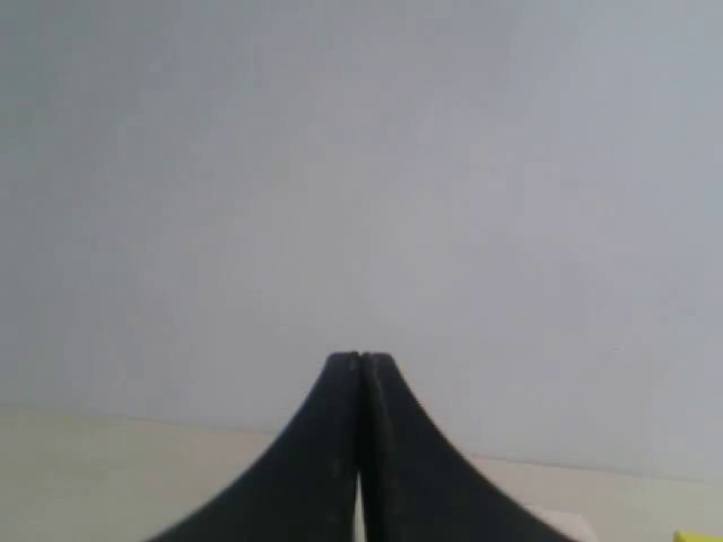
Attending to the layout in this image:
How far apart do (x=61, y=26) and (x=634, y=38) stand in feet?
1.993

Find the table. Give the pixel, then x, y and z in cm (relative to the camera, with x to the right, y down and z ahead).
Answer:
(114,475), at (-24.6, 23.2, 56.5)

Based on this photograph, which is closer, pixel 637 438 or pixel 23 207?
pixel 23 207

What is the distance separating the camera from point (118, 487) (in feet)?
1.793

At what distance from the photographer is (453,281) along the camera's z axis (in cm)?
65.9

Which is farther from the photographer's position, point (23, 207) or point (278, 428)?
point (278, 428)

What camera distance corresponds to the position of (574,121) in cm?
62.6

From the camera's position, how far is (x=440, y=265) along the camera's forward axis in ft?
2.145

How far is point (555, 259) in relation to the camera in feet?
2.161

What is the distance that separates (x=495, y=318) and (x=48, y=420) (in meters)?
0.537

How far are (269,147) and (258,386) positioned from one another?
0.287 m

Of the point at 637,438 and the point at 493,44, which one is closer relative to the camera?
the point at 493,44

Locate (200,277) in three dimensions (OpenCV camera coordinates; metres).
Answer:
(-0.184, 0.037, 0.643)

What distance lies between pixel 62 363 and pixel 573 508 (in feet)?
1.982

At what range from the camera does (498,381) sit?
0.690 metres

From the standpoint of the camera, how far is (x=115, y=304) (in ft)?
2.116

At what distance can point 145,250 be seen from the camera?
63.4 cm

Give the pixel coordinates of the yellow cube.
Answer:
(700,540)

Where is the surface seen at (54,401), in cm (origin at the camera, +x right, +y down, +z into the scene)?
(-36.1, 18.5, 66.6)
